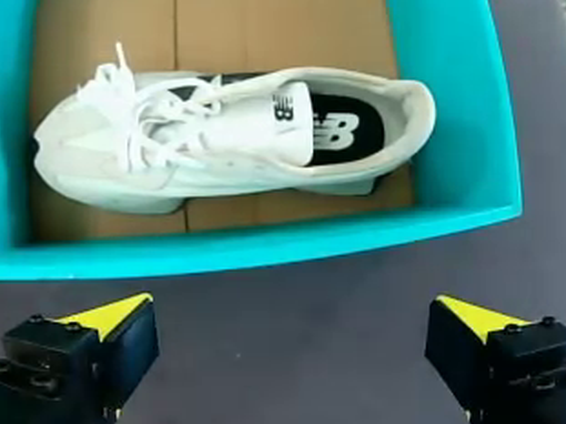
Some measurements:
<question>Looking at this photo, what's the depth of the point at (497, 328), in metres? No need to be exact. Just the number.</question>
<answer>0.08</answer>
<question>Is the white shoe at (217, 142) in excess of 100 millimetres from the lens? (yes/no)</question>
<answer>Yes</answer>
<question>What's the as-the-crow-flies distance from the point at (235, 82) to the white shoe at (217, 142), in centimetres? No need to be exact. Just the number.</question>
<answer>4</answer>
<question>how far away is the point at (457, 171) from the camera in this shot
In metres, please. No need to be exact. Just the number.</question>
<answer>0.28</answer>
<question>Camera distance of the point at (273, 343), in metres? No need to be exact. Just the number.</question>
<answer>0.34</answer>
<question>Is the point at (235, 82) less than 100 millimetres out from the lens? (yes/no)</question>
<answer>No</answer>
